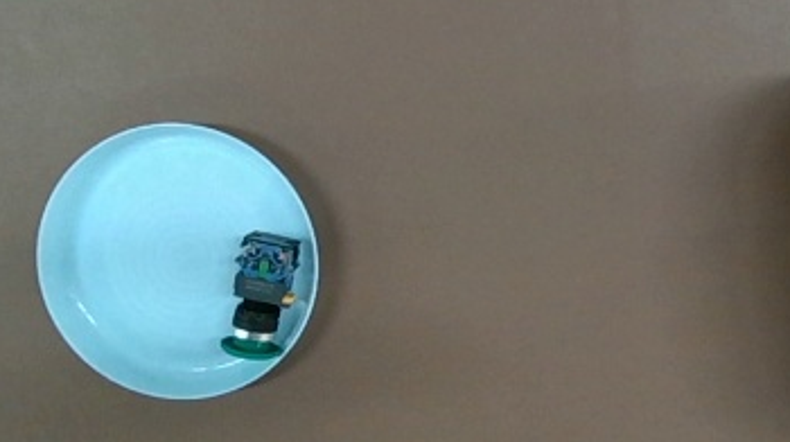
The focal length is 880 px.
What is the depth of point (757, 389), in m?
0.598
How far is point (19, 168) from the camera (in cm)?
58.2
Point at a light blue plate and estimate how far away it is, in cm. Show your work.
Position in the image: (147, 217)
Opposite edges: (37, 261), (317, 261)
Span in pixels = 317 − 37 = 280 px
Real span ≈ 18.5 cm
Depth = focal length × real span ÷ span in pixels = 880 × 18.5 ÷ 280 = 58.1 cm
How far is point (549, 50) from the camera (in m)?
0.572
